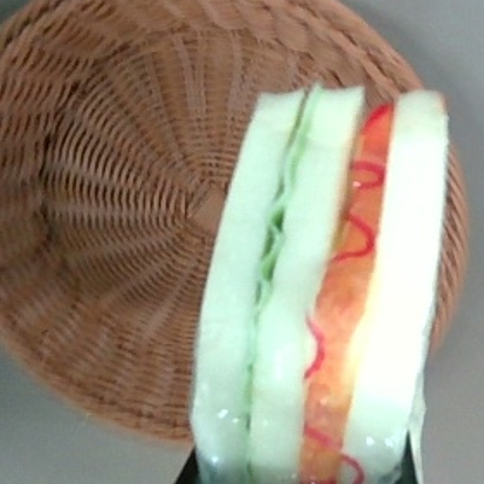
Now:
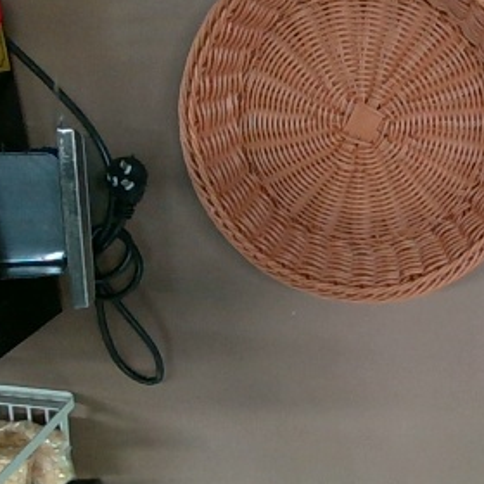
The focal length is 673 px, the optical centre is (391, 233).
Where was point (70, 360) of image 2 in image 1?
out of view
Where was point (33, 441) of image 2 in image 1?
out of view
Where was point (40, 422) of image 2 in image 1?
out of view
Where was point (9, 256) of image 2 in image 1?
out of view
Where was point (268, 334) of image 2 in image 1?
[48, 435]
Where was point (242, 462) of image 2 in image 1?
out of view
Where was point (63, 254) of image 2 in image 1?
out of view
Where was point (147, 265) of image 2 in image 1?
out of view
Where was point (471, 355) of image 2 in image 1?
out of view
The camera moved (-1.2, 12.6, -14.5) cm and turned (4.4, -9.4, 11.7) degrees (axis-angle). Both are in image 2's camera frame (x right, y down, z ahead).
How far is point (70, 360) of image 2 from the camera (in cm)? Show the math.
In image 1: out of view, so can't triangulate
Estimated depth ≈ 67.0 cm
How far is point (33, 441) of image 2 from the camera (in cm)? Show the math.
In image 1: out of view, so can't triangulate
Estimated depth ≈ 61.4 cm
